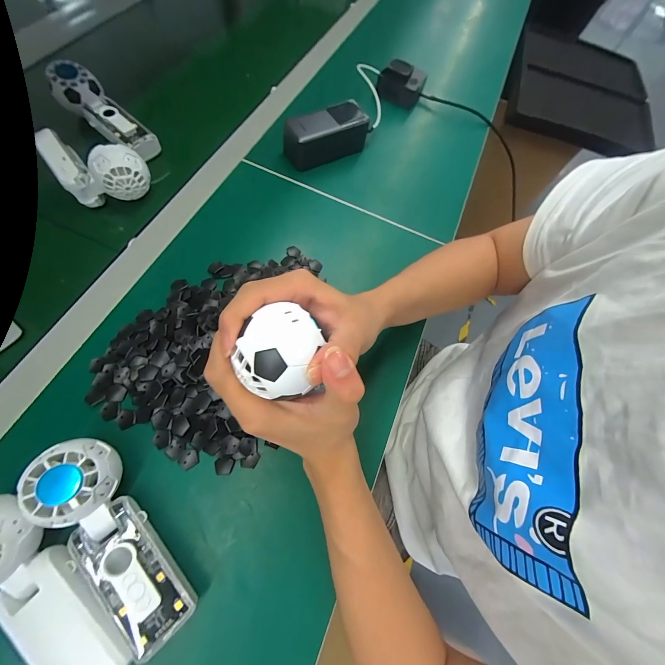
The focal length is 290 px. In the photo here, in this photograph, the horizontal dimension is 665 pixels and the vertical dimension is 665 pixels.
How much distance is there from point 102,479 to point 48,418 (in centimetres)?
11.5

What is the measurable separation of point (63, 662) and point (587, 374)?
0.41m

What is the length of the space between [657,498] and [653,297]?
0.11 m

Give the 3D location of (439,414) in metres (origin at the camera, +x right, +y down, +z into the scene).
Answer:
(0.130, 0.100, 0.352)

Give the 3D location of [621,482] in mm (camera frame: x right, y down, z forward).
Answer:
(152, 78, 152)

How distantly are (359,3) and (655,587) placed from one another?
3.646 feet

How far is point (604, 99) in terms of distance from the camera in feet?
3.10

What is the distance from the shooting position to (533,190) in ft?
3.66

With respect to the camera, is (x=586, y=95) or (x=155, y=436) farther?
(x=586, y=95)

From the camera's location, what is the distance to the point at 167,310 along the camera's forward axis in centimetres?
33.7

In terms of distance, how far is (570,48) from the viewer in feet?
3.45

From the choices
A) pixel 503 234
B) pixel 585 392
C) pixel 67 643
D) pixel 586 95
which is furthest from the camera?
pixel 586 95

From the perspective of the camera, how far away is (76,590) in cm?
22.2

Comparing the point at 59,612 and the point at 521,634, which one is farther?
the point at 59,612

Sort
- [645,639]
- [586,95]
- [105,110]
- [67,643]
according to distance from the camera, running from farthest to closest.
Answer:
[586,95] → [105,110] → [67,643] → [645,639]

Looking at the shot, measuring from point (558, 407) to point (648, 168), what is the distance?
0.20 meters

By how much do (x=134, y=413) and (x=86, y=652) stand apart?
0.17 meters

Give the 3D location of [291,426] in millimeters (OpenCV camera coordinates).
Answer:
(-28, 63, 194)

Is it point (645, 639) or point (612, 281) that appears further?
point (612, 281)

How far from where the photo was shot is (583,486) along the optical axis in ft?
0.55

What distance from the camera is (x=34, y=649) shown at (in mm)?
205

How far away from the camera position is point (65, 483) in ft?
0.73

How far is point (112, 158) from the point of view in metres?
0.35
